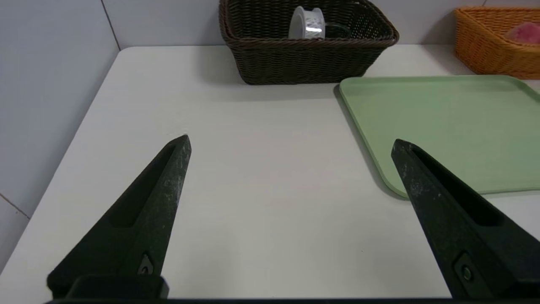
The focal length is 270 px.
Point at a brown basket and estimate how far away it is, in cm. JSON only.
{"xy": [278, 59], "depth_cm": 44.9}
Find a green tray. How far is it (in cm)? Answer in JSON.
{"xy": [467, 116], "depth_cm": 46.1}
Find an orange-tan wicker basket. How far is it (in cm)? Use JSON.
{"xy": [492, 55], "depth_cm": 52.1}
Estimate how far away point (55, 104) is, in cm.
37.7
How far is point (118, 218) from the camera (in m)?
0.076
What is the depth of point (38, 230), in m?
0.296
